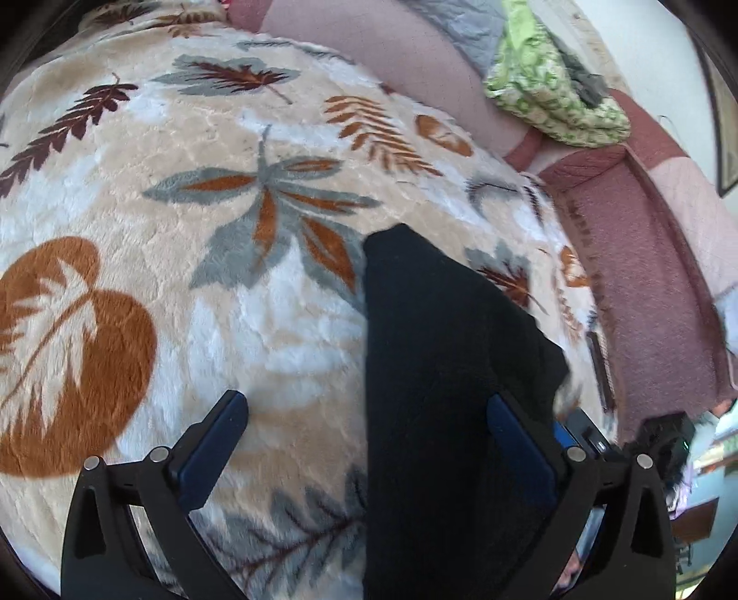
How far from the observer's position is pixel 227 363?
0.114m

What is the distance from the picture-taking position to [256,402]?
114 mm

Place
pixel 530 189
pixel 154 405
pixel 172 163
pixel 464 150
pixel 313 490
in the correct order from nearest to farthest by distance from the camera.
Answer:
pixel 154 405, pixel 313 490, pixel 172 163, pixel 464 150, pixel 530 189

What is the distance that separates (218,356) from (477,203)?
0.340 m

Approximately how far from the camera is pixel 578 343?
0.369 metres

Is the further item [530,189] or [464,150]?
[530,189]

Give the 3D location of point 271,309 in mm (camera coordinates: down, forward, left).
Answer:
(0, 137, 48)

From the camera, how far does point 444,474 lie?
0.344 ft

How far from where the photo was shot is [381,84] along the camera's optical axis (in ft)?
1.205

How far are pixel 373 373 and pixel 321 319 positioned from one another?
0.131ft

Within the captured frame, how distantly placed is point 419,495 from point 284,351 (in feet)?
0.303

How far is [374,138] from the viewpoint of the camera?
261 millimetres

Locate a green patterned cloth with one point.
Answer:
(554, 97)

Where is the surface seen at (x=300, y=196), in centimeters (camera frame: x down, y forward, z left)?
(-7.7, 17.8, 4.5)

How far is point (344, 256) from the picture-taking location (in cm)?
17.8

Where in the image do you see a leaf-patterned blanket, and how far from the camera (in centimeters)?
(185,231), 12.5 centimeters

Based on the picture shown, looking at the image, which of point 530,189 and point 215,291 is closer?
point 215,291

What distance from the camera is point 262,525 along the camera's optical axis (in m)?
0.090

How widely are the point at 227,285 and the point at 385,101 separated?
1.162 feet
